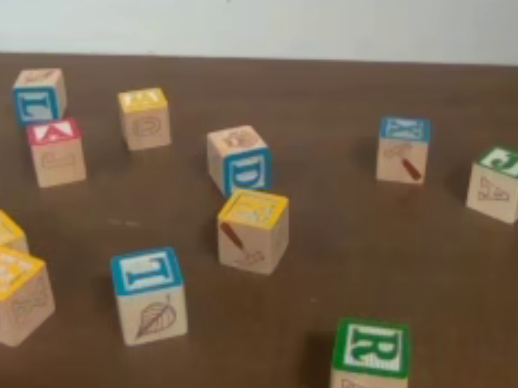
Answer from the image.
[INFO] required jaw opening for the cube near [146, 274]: 3.0 cm.
